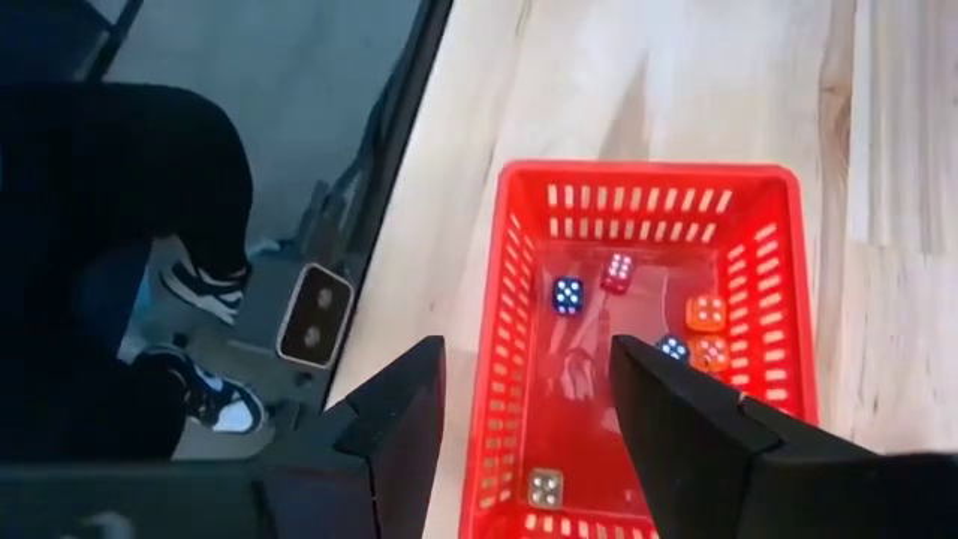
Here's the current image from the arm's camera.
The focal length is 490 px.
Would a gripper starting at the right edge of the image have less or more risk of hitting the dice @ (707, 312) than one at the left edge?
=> more
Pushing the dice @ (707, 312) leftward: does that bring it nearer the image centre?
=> yes
